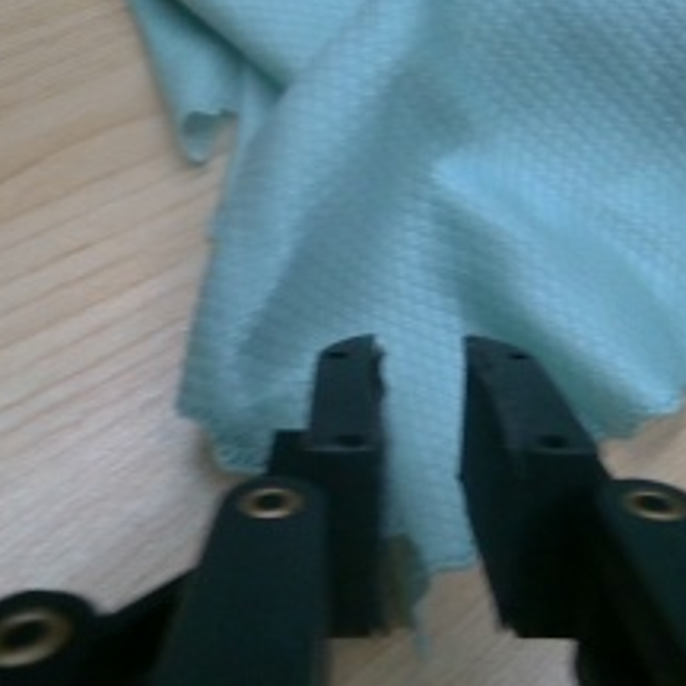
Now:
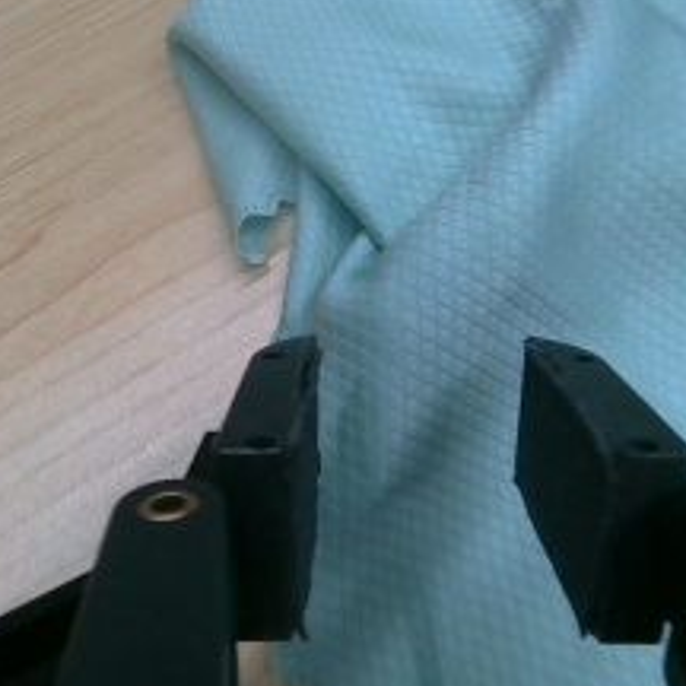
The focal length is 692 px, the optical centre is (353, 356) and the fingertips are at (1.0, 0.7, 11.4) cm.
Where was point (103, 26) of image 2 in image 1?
out of view
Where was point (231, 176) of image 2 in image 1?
[177, 87]
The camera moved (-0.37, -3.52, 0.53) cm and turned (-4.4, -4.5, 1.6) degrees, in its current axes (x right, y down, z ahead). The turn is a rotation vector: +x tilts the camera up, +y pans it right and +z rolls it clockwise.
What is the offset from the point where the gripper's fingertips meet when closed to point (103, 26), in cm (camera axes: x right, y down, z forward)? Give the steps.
In image 1: out of view, so can't triangulate
Depth by eye ~ 18.2 cm
Right of the camera = (x - centre x) * depth / focal length = (103 - 353) * 18.2 / 692 = -6.6 cm
Down from the camera = (y - centre y) * depth / focal length = (26 - 356) * 18.2 / 692 = -8.7 cm
Offset = (right, down, depth) - fingertips = (-6.6, -8.7, 18.2) - (1.0, 0.7, 11.4) = (-7.6, -9.4, 6.8) cm
Between the fingers? no
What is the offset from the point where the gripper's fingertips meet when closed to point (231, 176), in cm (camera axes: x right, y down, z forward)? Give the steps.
In image 1: (177, 87)
Lens distortion: small
Corrected for the turn = (177, 87) rotated by (4.4, 4.5, -1.6) degrees = (221, 34)
Shift in y = 34 - 176 = -142 px
Pixels from centre = 34 - 356 = -322 px
Depth = (focal length * move down - pixels from centre * move ahead) / shift = (692 * (-3.52) - (-322) * 0.53) / (-142) = (-2435.84 - (-170.66)) / (-142) = -2265.18 / (-142) = 16.0 cm
Right of the camera = (x - centre x) * depth / focal length = (231 - 353) * 16.0 / 692 = -2.8 cm
Down from the camera = (y - centre y) * depth / focal length = (176 - 356) * 16.0 / 692 = -4.2 cm
Offset = (right, down, depth) - fingertips = (-2.8, -4.2, 16.0) - (1.0, 0.7, 11.4) = (-3.8, -4.9, 4.6) cm
Between the fingers? no
